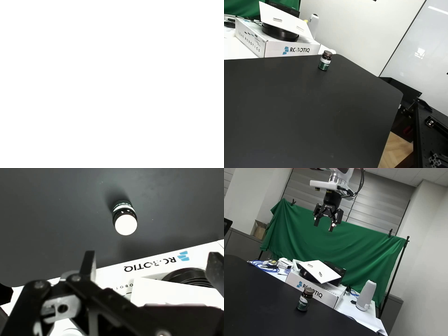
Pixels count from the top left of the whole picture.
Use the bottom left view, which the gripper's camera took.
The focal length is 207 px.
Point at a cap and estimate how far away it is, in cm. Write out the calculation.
Location: (125, 225)
Edges: (114, 224), (137, 224)
Apparent size = 137 - 114 = 23 px
Real size: about 5.5 cm
Distance from the camera = focal length * real size / apparent size = 207 * 5.5 / 23 = 49.5 cm
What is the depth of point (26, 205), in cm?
58.8
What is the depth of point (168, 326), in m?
0.074
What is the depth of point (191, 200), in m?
0.605
